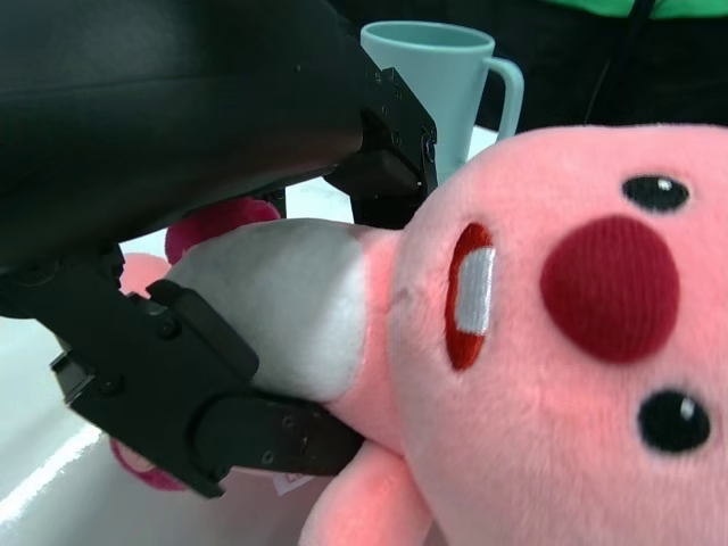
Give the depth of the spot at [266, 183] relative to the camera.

0.078 m

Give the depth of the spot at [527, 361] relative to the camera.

0.061 m

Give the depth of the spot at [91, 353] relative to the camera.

0.069 m

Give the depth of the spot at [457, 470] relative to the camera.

0.065 m

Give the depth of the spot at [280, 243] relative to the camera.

0.090 m

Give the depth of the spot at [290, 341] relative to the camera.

0.082 m

